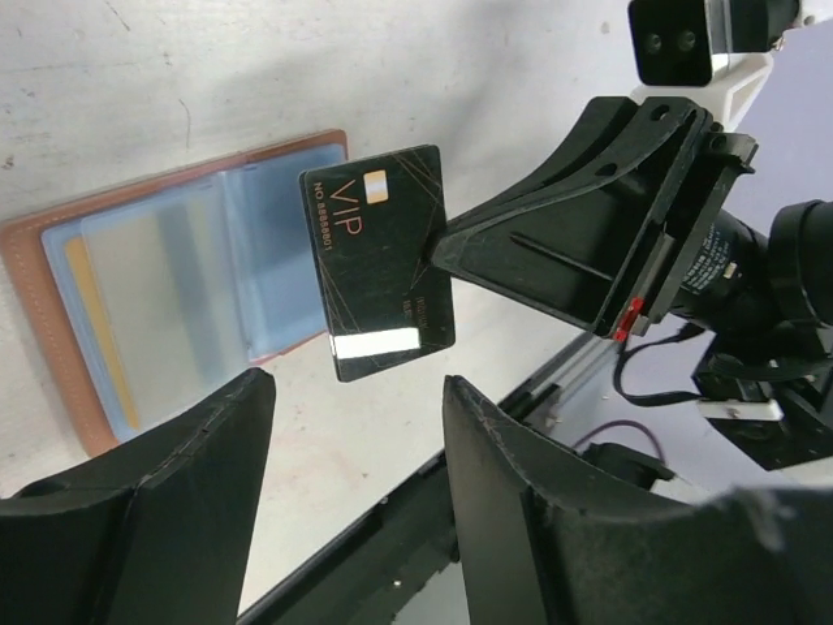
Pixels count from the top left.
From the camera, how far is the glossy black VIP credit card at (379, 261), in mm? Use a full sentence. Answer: In this image, the depth of the glossy black VIP credit card at (379, 261) is roughly 213 mm.
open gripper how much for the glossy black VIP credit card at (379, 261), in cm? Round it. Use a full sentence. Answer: The glossy black VIP credit card at (379, 261) is approximately 4 cm in width.
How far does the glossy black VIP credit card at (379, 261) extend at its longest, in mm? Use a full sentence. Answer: The estimated length of the glossy black VIP credit card at (379, 261) is 83 mm.
